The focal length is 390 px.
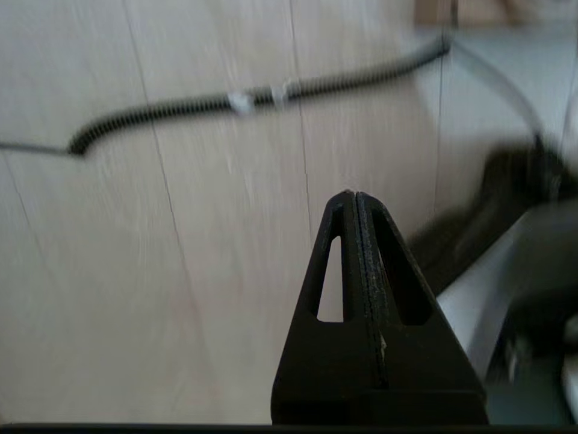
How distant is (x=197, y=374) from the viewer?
708 mm

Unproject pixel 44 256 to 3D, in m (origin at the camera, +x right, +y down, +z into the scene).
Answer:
(-0.373, 0.061, 0.625)

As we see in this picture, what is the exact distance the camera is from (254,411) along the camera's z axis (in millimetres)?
758

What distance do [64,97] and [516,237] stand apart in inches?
22.89

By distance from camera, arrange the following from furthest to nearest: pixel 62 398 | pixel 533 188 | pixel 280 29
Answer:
pixel 62 398
pixel 280 29
pixel 533 188

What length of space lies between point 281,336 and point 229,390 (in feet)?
0.498

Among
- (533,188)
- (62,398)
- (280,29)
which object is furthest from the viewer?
(62,398)

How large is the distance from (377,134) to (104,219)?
0.428m

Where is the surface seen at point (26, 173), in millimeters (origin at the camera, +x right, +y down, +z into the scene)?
(-368, -61, 579)

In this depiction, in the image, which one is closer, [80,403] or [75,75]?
[75,75]

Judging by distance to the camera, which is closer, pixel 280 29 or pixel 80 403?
pixel 280 29

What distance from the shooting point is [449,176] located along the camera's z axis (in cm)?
60.8

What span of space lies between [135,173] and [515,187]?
0.499 meters

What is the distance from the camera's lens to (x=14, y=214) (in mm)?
600

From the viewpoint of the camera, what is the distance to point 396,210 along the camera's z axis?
61.7 centimetres

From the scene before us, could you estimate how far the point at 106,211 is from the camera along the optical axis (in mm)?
603

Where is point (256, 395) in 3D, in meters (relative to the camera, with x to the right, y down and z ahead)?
(-0.061, 0.339, 0.743)

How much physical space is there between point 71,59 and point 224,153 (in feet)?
0.731

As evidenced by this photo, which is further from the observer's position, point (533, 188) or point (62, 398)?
point (62, 398)

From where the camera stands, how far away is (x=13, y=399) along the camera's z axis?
2.345 feet

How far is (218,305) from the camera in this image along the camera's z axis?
0.665 meters

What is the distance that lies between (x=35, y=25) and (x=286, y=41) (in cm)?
31.2

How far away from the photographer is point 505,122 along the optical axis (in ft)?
1.910
